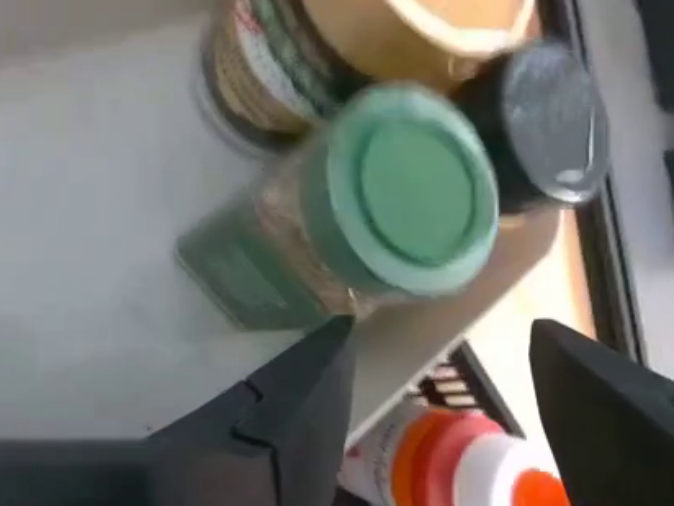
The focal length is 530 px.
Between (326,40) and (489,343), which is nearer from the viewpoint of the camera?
(326,40)

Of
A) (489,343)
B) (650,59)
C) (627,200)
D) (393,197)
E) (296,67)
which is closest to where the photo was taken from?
(393,197)

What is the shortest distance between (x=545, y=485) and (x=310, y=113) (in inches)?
4.53

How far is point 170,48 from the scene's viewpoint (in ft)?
0.654

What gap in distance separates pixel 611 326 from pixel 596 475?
259 millimetres

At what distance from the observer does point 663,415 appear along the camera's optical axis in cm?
6.1

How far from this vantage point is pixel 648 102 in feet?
6.283

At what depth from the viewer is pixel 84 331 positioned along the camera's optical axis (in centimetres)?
17.7

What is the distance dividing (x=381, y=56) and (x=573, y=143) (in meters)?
0.054

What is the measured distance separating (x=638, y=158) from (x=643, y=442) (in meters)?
2.111

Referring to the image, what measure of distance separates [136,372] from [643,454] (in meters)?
0.160

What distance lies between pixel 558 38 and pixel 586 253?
5.24 inches

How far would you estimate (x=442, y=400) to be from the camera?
192mm

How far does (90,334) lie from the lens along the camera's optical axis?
7.00 inches

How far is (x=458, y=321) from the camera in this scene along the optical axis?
155 millimetres

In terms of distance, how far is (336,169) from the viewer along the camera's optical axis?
0.103 m

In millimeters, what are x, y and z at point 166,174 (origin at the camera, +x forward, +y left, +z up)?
(194, 59, 28)

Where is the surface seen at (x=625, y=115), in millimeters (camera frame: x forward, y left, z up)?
(1820, -1063, 507)

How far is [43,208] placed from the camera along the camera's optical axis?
0.576 feet

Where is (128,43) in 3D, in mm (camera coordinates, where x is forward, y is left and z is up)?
(193, 71, 73)

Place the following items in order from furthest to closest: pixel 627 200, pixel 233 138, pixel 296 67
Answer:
pixel 627 200 > pixel 233 138 > pixel 296 67

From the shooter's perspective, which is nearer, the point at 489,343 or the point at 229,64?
the point at 229,64
